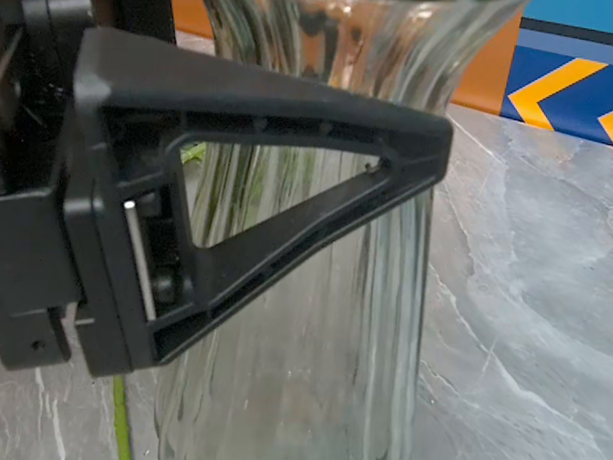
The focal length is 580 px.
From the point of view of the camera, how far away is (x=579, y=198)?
45.5 centimetres

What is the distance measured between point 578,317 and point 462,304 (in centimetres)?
6.7

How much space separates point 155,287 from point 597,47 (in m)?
0.534

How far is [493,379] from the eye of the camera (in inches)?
12.56

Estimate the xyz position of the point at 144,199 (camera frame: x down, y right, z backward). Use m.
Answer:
(-0.006, -0.031, -0.107)

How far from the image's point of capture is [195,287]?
12.0 cm

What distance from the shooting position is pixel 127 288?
0.110m

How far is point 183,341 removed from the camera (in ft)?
0.402

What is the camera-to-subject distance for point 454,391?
0.312 m

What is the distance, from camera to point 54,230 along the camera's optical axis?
101 mm

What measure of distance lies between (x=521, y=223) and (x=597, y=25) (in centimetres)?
21.6

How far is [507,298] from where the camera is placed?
0.369 metres

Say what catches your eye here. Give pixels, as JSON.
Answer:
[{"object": "glass vase", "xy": [288, 448]}]

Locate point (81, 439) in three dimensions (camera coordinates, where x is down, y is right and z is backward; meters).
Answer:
(0.094, -0.110, -0.279)
